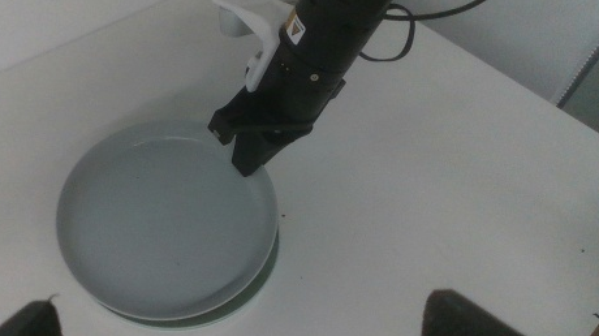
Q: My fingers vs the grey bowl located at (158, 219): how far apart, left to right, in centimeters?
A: 6.3 cm left.
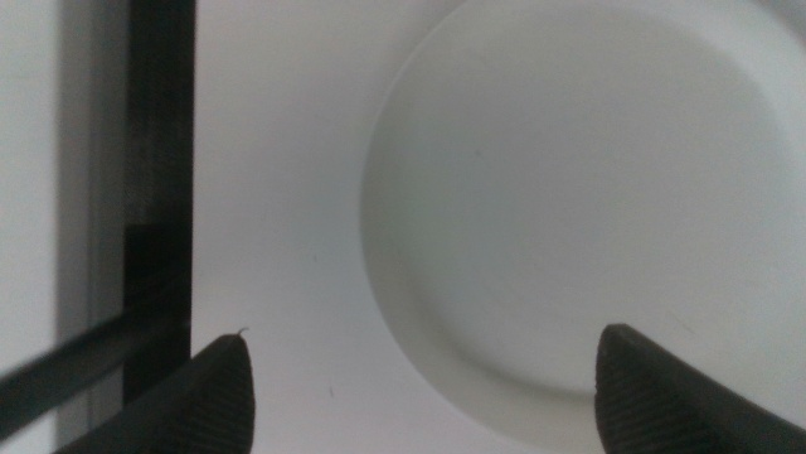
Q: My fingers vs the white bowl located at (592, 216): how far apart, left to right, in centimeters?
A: 7.0 cm right.
